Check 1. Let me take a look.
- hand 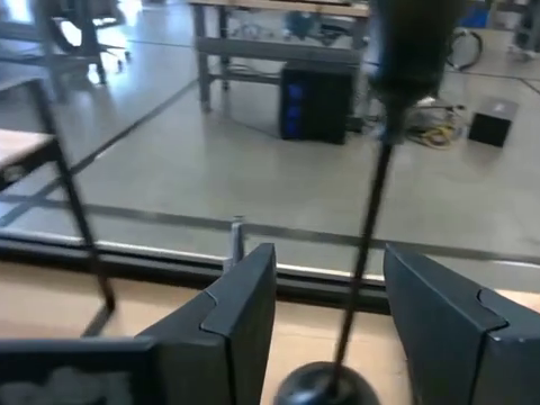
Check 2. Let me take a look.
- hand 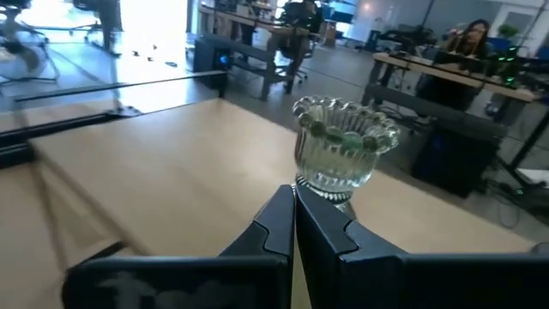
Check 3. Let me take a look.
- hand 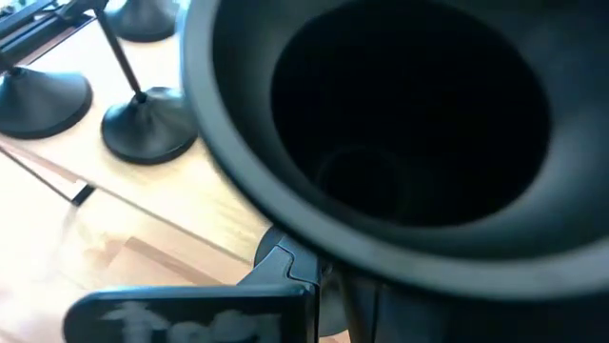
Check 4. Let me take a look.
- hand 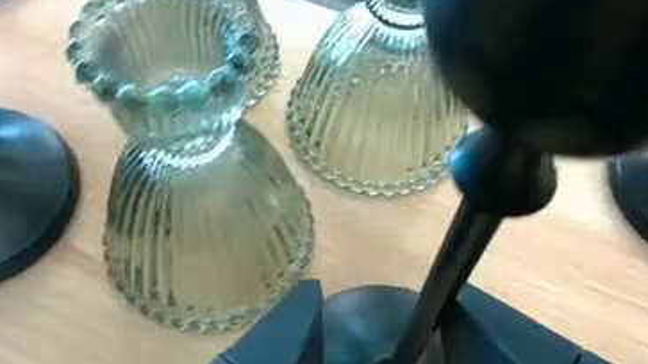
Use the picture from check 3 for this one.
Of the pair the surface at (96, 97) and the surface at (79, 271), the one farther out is the surface at (79, 271).
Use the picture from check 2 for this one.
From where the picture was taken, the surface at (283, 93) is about twelve feet away.
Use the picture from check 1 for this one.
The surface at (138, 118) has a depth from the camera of nine feet.
